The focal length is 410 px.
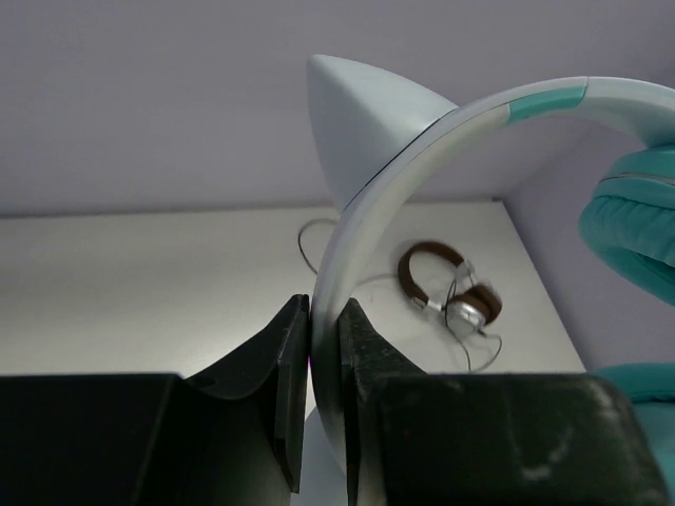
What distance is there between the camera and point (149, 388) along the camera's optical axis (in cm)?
3.4

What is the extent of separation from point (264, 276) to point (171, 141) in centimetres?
24.1

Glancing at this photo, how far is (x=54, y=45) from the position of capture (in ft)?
1.204

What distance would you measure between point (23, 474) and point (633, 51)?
83.5cm

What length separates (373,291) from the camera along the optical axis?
2.385 feet

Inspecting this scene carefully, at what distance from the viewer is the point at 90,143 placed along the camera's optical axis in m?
0.478

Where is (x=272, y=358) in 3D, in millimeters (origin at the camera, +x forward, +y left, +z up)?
(89, 15, -22)

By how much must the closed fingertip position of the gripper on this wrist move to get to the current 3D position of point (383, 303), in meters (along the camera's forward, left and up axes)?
(0.574, -0.081, -0.061)

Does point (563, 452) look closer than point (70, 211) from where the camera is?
Yes

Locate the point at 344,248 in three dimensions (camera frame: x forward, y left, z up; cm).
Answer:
(11.7, -0.1, 0.3)

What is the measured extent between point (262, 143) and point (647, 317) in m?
0.762

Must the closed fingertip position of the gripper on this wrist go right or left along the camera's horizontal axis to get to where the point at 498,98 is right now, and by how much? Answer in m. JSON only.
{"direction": "right", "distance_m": 0.049}

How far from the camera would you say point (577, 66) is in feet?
2.048

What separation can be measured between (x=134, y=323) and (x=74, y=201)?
0.612 ft

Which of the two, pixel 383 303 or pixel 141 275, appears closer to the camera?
pixel 141 275

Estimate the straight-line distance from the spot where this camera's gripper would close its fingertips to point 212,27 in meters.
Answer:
0.365

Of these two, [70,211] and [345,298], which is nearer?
[345,298]

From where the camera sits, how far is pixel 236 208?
27.17 inches

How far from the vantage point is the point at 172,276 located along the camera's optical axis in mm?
594

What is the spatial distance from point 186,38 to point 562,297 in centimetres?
87.3

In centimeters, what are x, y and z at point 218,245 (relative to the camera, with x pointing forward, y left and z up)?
(64.6, 19.1, 2.2)

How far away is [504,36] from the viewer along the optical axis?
1.714 feet

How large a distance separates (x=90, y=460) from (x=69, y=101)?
50.2 centimetres

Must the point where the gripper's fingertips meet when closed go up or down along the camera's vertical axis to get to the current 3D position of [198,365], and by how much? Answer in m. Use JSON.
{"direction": "down", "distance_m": 0.127}

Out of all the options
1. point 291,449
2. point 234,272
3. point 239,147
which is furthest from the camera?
point 234,272

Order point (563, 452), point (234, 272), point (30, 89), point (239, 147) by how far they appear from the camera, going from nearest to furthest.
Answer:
point (563, 452) → point (30, 89) → point (239, 147) → point (234, 272)

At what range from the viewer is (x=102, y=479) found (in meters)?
0.029
